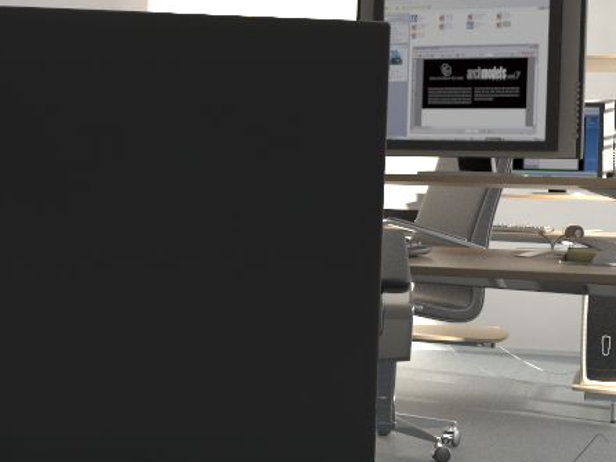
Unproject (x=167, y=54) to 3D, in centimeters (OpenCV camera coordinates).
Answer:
(-16, -21, 147)

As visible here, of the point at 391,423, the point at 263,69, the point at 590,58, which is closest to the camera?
the point at 263,69

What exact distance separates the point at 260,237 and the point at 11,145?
316 millimetres

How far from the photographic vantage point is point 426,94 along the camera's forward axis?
263 centimetres

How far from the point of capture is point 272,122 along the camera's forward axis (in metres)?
1.49

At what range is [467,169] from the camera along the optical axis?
269 cm

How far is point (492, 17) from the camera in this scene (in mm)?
2557

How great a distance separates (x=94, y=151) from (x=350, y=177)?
31 cm

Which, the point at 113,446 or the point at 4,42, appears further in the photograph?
the point at 113,446

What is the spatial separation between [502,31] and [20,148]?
1318mm

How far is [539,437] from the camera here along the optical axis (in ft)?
14.4

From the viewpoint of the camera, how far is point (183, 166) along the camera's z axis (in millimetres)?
1511

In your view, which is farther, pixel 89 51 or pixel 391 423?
pixel 391 423

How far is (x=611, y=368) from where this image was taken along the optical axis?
472 centimetres

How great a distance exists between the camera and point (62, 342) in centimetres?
156

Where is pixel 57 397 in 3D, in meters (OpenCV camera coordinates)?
(-0.31, 0.21, 1.57)

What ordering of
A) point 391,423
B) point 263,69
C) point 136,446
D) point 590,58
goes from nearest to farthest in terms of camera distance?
point 263,69
point 136,446
point 391,423
point 590,58

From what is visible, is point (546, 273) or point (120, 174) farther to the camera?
point (546, 273)

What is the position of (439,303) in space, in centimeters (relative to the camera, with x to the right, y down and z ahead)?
(45, 25, 414)

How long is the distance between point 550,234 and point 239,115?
11.0 feet

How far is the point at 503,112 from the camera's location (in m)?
2.55

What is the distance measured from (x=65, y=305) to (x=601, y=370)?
139 inches

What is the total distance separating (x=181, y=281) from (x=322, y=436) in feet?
0.87
